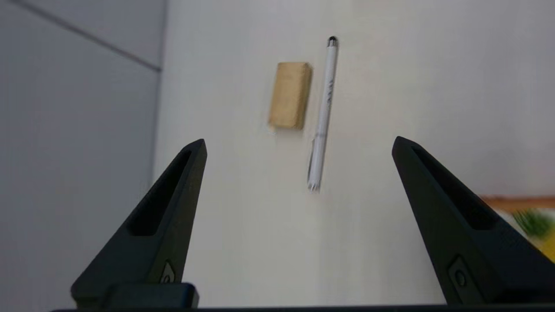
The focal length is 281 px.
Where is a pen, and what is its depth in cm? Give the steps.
Pixel: (323, 113)
Edge pixels: (313, 190), (333, 36)
Apparent size = √((333 − 313)² + (190 − 36)²) = 155 px
Actual size ≈ 14.9 cm
Distance from the camera = focal length × actual size / apparent size = 281 × 14.9 / 155 = 27.0 cm
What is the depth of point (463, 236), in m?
0.075
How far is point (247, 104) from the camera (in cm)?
30.2
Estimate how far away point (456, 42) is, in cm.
22.3
